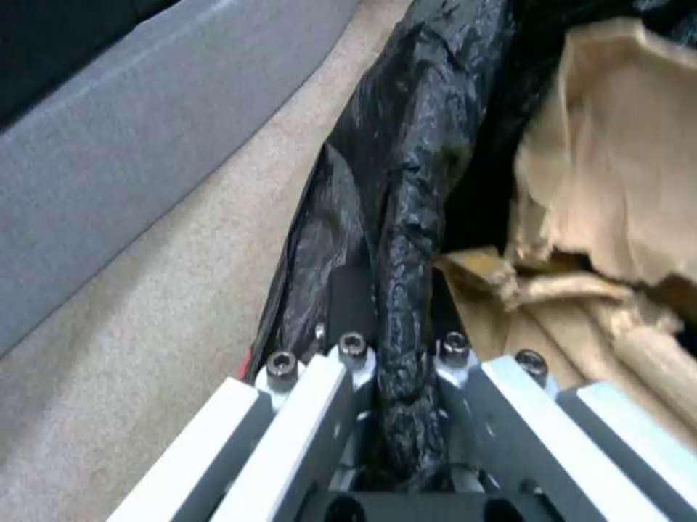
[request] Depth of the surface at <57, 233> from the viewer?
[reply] It's 41.3 cm away.
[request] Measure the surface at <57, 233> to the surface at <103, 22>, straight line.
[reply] About 19.0 cm apart.
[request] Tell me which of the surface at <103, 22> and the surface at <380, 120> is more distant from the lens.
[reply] The surface at <103, 22> is further away.
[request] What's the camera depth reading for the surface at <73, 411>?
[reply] Close to 39.0 cm.
